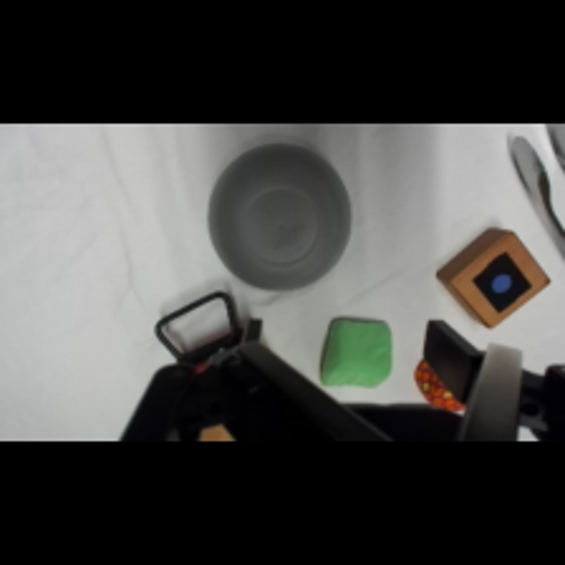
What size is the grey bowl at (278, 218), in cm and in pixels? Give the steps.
Physical size ≈ 15.8 cm
Edge pixels: (279, 145), (279, 288)
Size in the image = 288 - 145 = 143 px
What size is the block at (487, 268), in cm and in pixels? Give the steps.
Physical size ≈ 9.2 cm
Edge pixels: (470, 248), (518, 306)
Size in the image = sqrt((518 - 470)^2 + (306 - 248)^2) = 75 px
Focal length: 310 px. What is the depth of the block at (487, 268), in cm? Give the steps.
Depth = focal length * physical size / size in the image = 310 * 9.2 / 75 = 38.0 cm
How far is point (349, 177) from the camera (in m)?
0.36
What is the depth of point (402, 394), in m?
0.44
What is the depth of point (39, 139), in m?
0.34
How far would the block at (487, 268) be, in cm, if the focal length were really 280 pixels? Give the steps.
Depth = focal length * physical size / size in the image = 280 * 9.2 / 75 = 34.3 cm
